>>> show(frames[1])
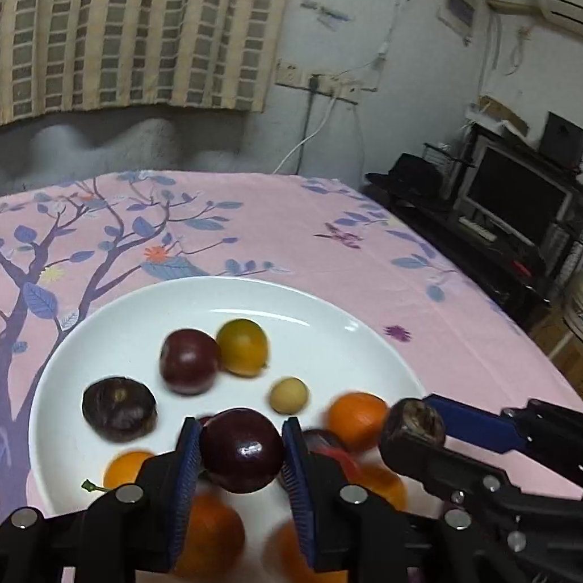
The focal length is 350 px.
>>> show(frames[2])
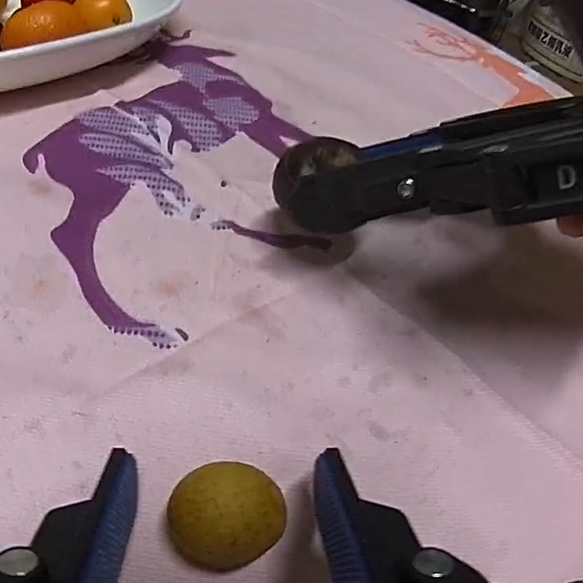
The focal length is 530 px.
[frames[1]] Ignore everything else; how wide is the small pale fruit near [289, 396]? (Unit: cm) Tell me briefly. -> The small pale fruit near [289, 396] has a width of 2.7 cm.
